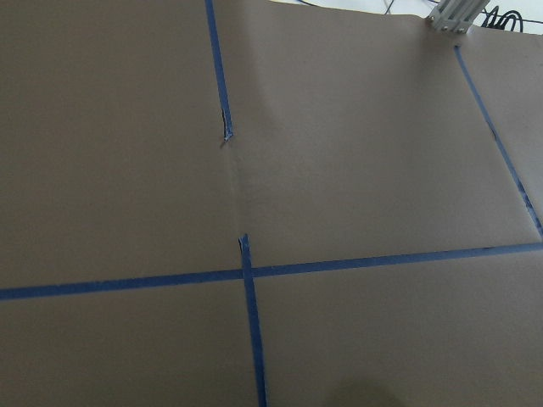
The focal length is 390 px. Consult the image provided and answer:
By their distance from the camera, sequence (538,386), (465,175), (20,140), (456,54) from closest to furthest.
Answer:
(20,140), (538,386), (465,175), (456,54)

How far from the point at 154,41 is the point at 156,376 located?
37.2 centimetres

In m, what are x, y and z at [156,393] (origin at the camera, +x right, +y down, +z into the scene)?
(-0.094, 0.153, 0.320)

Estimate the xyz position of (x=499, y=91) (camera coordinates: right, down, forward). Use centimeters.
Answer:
(34.9, -17.5, 60.4)

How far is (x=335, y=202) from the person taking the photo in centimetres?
44.3

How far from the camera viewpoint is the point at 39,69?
1.367ft

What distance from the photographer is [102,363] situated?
31.9cm

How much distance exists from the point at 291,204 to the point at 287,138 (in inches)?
3.36

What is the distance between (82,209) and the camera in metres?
0.37

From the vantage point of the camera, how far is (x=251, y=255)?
1.283 ft

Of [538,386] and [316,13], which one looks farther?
[316,13]

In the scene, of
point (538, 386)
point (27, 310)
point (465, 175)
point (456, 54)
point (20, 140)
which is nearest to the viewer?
point (27, 310)

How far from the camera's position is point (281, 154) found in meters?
0.45

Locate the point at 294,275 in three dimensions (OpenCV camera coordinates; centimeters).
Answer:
(2.3, 7.0, 39.4)

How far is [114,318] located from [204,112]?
23.8 cm

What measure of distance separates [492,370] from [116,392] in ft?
1.20

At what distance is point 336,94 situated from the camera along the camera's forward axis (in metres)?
0.51

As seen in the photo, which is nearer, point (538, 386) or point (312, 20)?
point (538, 386)

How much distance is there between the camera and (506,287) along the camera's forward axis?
45.5 centimetres

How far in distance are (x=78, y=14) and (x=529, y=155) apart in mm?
620

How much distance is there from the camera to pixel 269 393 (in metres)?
0.34

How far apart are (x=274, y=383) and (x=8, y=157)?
0.32 metres

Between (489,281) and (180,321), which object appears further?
(489,281)
